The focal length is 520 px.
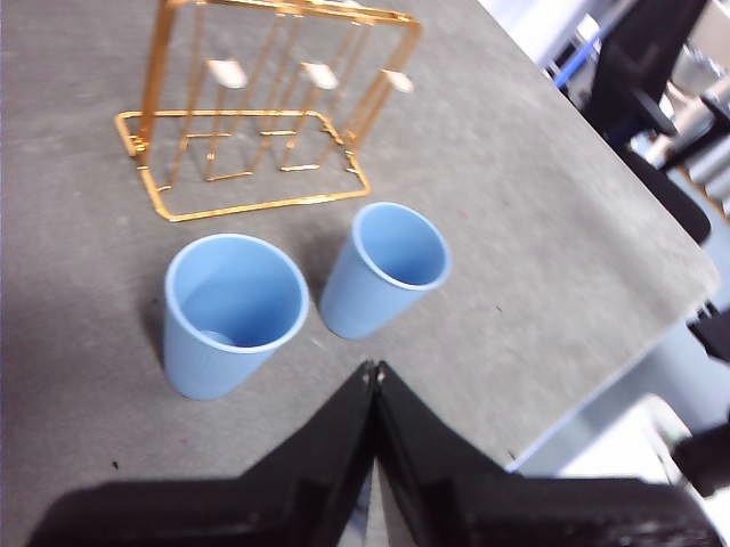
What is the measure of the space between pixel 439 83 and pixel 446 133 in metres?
0.12

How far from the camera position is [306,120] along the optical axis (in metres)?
0.60

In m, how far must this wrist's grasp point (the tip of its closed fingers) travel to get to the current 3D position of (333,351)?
0.32

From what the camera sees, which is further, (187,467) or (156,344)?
(156,344)

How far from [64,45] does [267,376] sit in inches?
15.01

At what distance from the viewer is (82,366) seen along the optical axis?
1.152ft

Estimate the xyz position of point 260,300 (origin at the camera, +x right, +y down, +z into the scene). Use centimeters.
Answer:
(-8.0, 1.8, 36.6)

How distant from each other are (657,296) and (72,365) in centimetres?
70.2

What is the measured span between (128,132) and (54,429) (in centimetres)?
27.4

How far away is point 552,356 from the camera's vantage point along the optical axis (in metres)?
0.56

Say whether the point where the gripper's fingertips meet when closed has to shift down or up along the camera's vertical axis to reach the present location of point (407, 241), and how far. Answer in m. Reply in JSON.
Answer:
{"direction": "up", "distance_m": 0.055}

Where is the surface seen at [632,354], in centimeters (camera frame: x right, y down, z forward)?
(31.0, 9.7, 62.3)

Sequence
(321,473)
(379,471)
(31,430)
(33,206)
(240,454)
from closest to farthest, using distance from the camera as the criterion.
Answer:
1. (321,473)
2. (379,471)
3. (31,430)
4. (240,454)
5. (33,206)

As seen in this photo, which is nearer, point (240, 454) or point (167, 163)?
point (240, 454)

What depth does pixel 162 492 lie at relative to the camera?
5.6 centimetres

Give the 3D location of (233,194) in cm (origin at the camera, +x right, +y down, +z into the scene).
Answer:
(-13.3, -7.6, 49.2)

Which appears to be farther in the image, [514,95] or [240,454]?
[514,95]

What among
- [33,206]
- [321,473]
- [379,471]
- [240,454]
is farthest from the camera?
[33,206]

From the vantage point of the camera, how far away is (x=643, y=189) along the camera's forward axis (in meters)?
0.90

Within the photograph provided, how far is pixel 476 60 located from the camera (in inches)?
34.98

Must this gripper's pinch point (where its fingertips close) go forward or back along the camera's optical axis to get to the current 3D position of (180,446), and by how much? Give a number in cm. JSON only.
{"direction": "forward", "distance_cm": 21.8}

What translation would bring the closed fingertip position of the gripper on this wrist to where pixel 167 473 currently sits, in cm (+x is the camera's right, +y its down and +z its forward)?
(-13.4, 10.3, 20.5)

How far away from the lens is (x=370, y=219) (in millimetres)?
412

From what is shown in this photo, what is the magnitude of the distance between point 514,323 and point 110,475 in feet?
1.33

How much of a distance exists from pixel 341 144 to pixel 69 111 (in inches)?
10.75

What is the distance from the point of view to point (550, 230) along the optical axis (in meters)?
0.70

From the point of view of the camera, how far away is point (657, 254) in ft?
2.59
